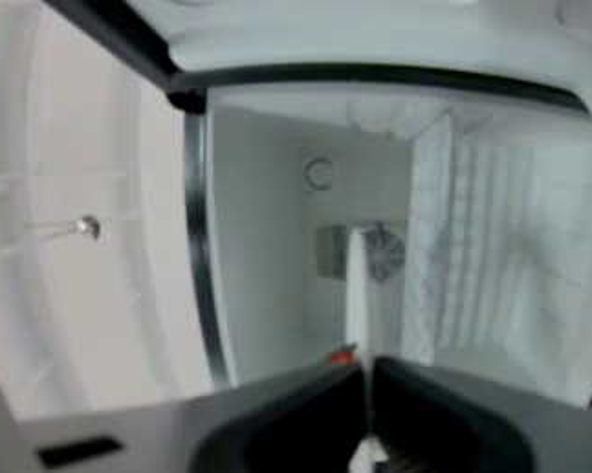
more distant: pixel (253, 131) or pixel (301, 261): pixel (301, 261)
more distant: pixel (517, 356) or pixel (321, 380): pixel (517, 356)
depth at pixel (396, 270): 40 cm
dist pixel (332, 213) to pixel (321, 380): 34 cm
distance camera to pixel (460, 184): 36 cm
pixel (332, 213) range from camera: 41 cm
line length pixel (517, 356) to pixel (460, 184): 31 cm
